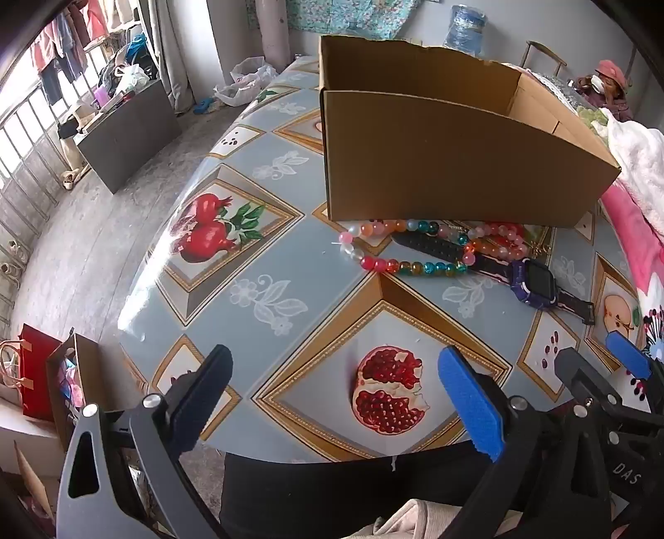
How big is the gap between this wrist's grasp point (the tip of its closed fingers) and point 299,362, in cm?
4.3

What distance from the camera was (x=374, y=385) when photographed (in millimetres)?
155

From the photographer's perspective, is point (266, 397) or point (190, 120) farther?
point (190, 120)

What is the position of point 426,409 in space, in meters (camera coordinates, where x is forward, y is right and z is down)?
(0.148, 0.063, 0.086)

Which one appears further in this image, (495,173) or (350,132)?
(495,173)

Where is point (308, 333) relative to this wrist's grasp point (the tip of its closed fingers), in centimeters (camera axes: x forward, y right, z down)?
(3.9, -1.6, 0.1)

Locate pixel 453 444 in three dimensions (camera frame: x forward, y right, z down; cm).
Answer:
(14.0, 8.6, 11.7)

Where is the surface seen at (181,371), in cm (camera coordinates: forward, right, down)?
(16.2, -11.5, 6.9)

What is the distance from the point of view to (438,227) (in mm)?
194

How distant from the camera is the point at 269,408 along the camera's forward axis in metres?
0.152

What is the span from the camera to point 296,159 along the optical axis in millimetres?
248

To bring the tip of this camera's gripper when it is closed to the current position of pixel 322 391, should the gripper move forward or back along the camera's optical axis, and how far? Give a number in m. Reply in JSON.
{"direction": "forward", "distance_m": 0.024}

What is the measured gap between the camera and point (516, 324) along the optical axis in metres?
0.164

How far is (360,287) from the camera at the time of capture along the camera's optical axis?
18.3cm

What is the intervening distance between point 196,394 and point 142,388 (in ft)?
0.530

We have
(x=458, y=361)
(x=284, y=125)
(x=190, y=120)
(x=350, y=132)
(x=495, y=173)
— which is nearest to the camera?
(x=458, y=361)

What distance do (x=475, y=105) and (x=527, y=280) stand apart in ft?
0.967

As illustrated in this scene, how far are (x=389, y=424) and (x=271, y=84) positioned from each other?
0.537 meters

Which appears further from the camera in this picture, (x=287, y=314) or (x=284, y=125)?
(x=284, y=125)

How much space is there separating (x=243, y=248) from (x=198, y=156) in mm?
1134

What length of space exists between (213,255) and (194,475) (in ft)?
2.294

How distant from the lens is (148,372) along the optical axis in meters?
0.164

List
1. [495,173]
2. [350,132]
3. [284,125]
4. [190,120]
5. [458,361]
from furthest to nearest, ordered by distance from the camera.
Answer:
[190,120], [284,125], [495,173], [350,132], [458,361]

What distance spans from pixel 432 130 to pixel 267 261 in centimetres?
15.0

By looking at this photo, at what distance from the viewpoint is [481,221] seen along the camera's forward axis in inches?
8.20

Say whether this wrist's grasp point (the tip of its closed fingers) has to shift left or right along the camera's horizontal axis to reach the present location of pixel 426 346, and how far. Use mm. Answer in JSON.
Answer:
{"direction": "right", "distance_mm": 64}

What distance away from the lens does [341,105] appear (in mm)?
115
